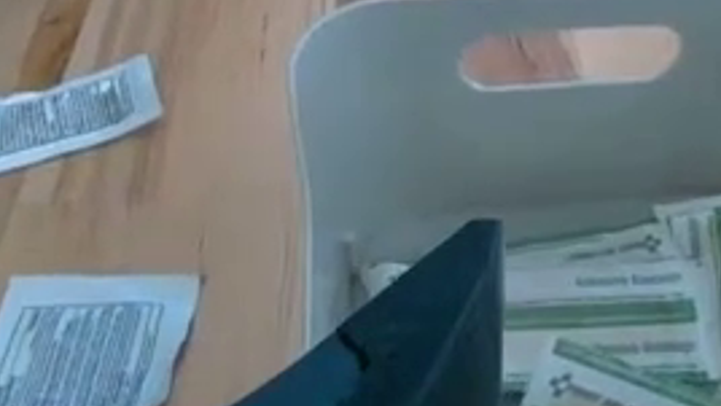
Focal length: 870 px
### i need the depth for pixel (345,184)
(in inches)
Somewhere near 8.9 in.

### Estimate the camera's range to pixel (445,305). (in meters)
Depth: 0.082 m.

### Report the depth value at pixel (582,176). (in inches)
That's 9.6 in.

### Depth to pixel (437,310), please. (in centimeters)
The camera is 8.0 cm from pixel (437,310).

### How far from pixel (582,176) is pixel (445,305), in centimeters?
I'd say 17.2 cm.

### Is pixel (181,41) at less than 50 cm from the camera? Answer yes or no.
yes

